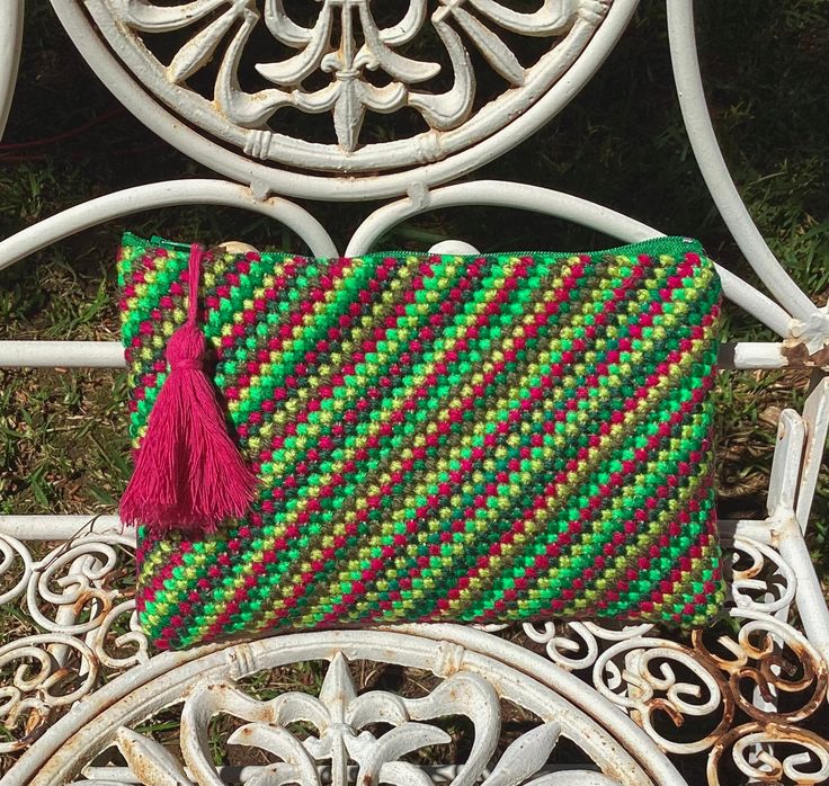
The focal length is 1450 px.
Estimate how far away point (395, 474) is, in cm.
59.4
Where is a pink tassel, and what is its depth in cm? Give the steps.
Pixel: (186, 445)
Endpoints: (184, 530), (193, 247)
Size in pixels = √((193 - 184)² + (530 - 247)²) = 283 px
True size ≈ 11.3 cm
Depth = focal length · true size / size in pixels = 1450 · 11.3 / 283 = 57.9 cm
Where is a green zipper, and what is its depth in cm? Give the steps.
Pixel: (491, 255)
Endpoints: (122, 241), (698, 246)
Size in pixels = √((698 - 122)² + (246 - 241)²) = 576 px
True size ≈ 24.1 cm
Depth = focal length · true size / size in pixels = 1450 · 24.1 / 576 = 60.7 cm
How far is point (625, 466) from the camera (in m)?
0.598
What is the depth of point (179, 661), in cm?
61.1
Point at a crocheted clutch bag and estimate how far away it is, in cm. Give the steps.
Pixel: (439, 437)
Endpoints: (133, 441), (710, 432)
Size in pixels = √((710 - 133)² + (441 - 432)²) = 577 px
True size ≈ 23.6 cm
Depth = focal length · true size / size in pixels = 1450 · 23.6 / 577 = 59.3 cm
